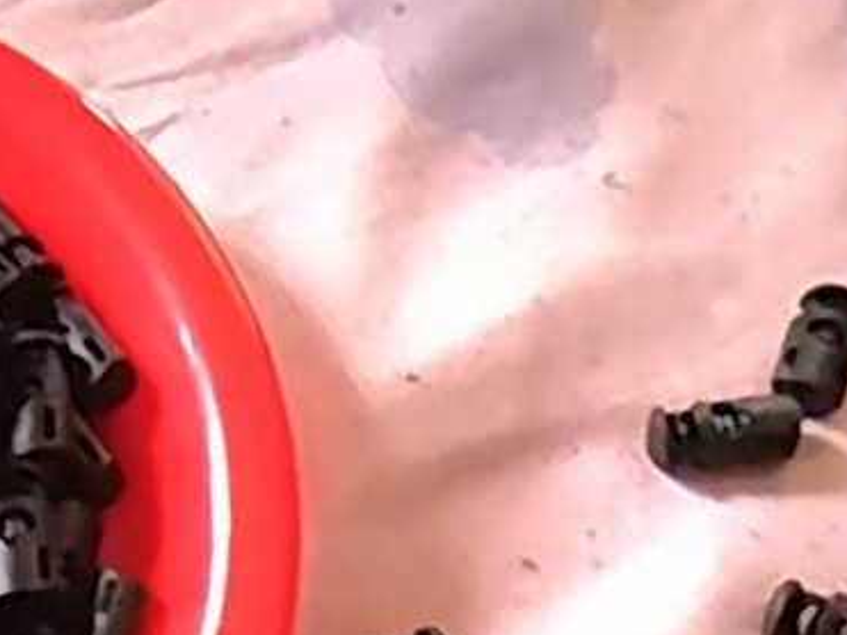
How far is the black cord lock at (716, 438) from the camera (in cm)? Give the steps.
Endpoints: (645, 445), (804, 425)
Actual size ≈ 3.1 cm
Apparent size = √((804 - 645)² + (445 - 425)²) = 160 px
Focal length ≈ 1610 px
Depth = focal length · actual size / apparent size = 1610 · 3.1 / 160 = 31.2 cm
